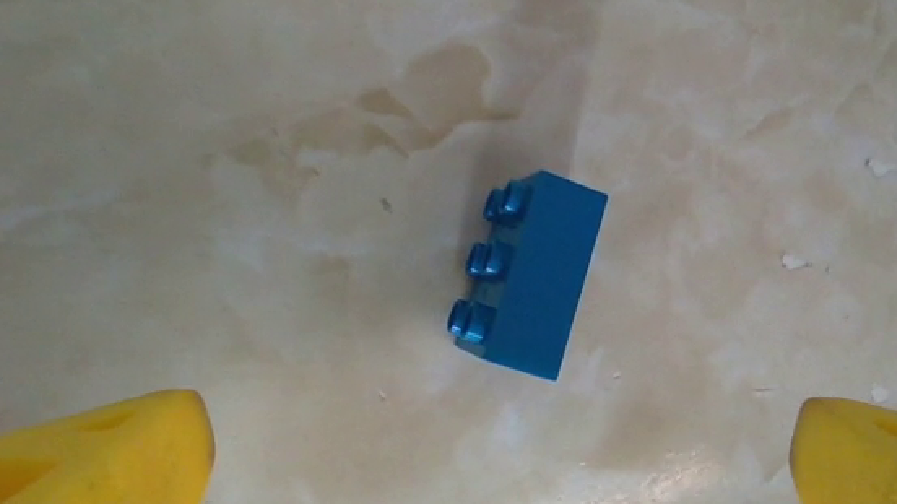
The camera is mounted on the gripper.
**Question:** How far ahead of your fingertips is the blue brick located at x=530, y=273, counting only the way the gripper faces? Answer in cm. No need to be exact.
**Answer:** 6 cm more.

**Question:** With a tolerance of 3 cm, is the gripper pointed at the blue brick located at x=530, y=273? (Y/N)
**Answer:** Y.

